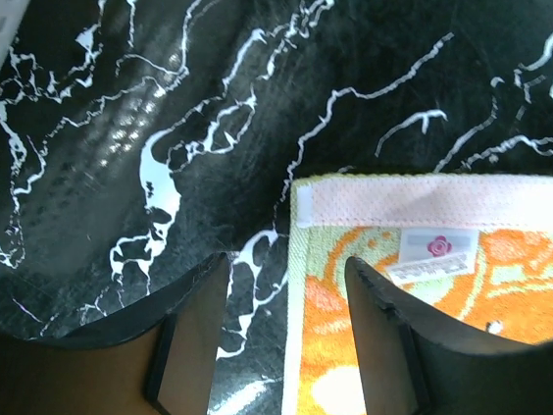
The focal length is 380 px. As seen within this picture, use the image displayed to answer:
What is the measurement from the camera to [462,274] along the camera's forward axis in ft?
0.50

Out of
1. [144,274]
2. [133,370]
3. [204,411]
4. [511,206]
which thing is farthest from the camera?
[144,274]

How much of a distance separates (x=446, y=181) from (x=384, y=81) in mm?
43

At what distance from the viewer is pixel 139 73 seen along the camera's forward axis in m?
0.14

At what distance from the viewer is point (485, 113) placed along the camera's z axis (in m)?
0.13

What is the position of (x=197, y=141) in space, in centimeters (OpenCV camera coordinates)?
(-2.9, -2.4, 14.4)

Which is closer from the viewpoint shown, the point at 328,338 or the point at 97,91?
the point at 97,91

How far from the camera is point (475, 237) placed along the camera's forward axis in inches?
5.75

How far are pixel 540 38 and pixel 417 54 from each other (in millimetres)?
40

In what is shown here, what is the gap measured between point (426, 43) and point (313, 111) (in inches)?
1.70

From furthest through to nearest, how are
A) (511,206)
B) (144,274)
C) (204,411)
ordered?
(144,274) > (511,206) > (204,411)

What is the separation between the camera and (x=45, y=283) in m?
0.17

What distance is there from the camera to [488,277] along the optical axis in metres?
0.15

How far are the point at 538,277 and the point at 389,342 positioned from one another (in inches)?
4.16

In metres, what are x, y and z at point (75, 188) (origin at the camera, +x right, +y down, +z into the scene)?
(-0.080, -0.007, 0.155)

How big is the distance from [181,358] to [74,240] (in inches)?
3.87

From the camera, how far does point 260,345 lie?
176 mm

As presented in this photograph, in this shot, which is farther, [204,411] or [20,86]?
[20,86]

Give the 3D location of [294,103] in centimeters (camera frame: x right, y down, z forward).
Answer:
(0.7, -3.7, 13.7)

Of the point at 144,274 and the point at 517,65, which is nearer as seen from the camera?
the point at 517,65

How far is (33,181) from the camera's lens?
155 mm

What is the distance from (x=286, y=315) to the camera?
0.556ft

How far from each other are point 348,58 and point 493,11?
4.8cm
